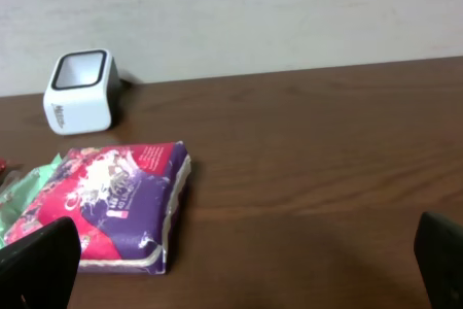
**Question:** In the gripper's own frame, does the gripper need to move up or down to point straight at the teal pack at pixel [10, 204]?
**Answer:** down

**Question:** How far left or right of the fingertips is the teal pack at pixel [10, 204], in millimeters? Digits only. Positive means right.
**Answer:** -201

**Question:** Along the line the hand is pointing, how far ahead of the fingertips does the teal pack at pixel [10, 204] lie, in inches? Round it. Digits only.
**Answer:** 6

